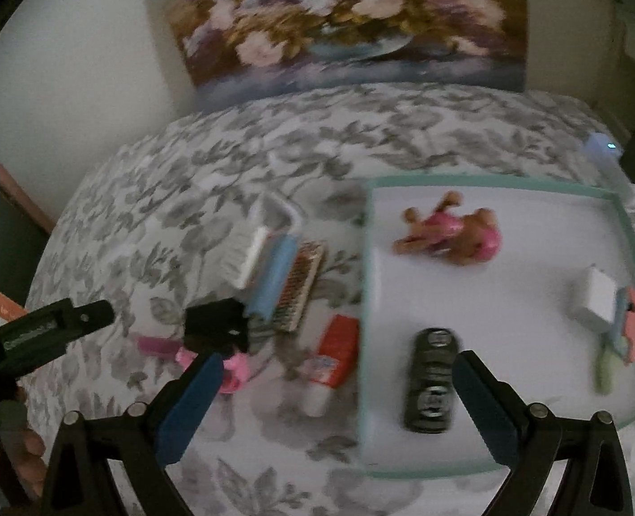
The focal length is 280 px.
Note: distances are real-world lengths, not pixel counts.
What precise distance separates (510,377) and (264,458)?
0.192 m

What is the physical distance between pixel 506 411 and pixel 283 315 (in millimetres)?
167

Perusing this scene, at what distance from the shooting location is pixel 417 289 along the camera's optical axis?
0.200 m

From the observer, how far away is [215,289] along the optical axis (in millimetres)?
249

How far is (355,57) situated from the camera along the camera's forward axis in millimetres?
346

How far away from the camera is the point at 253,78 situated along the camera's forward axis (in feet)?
1.303

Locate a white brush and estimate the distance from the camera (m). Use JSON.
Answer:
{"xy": [248, 257], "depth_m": 0.200}

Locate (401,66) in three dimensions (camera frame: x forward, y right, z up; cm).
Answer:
(34.3, 12.6, 30.4)

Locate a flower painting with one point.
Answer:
[344,18]

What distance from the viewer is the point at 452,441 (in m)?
0.140

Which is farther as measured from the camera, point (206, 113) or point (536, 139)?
point (206, 113)

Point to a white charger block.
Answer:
(597, 297)

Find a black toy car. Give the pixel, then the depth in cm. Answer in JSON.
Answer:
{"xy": [431, 387], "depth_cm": 14.0}

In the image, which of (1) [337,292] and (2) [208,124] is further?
(2) [208,124]

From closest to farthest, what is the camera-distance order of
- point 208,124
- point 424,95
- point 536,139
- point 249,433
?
point 249,433 → point 536,139 → point 424,95 → point 208,124

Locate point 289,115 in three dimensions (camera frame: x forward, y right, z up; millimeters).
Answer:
(370, -44, 212)

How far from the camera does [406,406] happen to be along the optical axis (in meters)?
0.148

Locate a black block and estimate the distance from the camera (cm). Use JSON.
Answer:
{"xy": [216, 324], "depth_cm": 19.8}

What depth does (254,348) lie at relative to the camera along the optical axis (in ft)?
0.694

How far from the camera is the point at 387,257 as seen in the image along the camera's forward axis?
219mm

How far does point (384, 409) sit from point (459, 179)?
0.199m

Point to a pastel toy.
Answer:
(621,333)

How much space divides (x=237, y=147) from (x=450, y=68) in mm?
353
